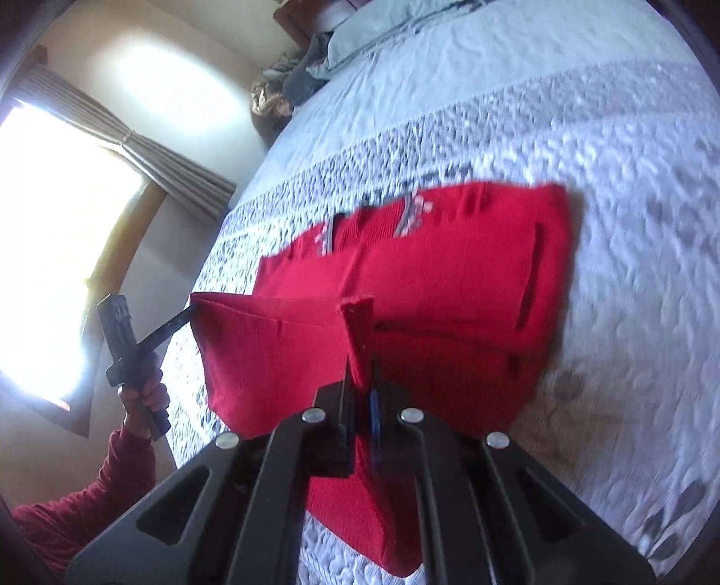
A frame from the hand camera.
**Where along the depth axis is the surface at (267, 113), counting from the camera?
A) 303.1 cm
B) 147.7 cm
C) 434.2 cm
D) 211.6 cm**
B

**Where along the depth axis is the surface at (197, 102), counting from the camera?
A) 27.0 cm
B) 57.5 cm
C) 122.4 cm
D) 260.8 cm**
C

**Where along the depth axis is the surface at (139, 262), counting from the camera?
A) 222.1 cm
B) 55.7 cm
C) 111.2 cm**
C

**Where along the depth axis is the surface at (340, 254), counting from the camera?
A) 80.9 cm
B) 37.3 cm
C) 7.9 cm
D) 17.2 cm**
B

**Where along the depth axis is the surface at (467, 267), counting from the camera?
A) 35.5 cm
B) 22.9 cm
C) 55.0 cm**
B

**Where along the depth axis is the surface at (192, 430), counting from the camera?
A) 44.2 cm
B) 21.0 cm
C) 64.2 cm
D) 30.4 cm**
A

